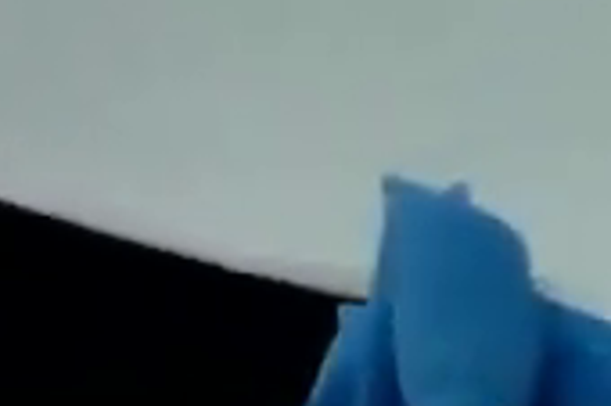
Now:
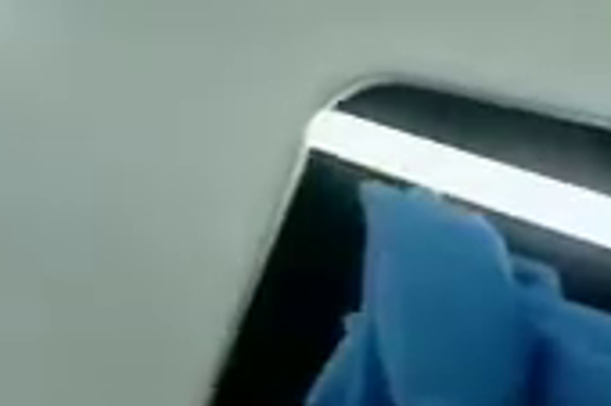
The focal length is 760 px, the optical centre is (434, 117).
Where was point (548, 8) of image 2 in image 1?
out of view
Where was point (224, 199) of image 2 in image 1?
out of view
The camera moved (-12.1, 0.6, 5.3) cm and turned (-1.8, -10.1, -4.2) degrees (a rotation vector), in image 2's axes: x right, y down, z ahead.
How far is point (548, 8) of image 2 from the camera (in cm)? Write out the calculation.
Same point in image 1: out of view, so can't triangulate
Depth ≈ 16.4 cm
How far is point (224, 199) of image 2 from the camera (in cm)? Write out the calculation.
Same point in image 1: out of view, so can't triangulate
Depth ≈ 17.8 cm
